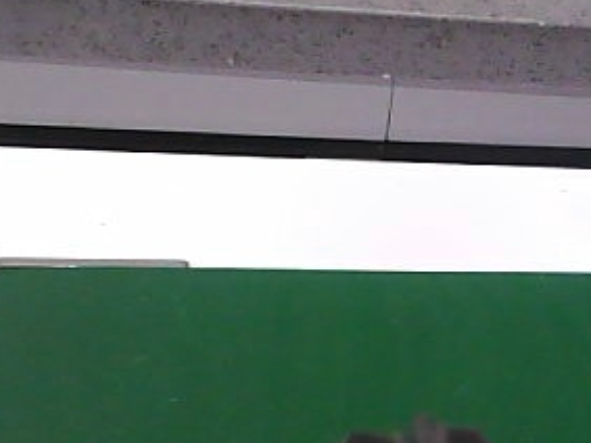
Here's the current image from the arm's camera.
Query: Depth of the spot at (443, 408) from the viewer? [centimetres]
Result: 35.8 cm
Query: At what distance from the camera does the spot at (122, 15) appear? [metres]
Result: 0.544 m
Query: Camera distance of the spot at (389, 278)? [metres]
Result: 0.412 m
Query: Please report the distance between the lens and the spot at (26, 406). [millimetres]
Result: 353 mm
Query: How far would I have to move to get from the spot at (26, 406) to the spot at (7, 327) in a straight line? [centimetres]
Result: 4.1 cm
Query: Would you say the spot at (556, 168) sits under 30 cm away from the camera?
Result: no
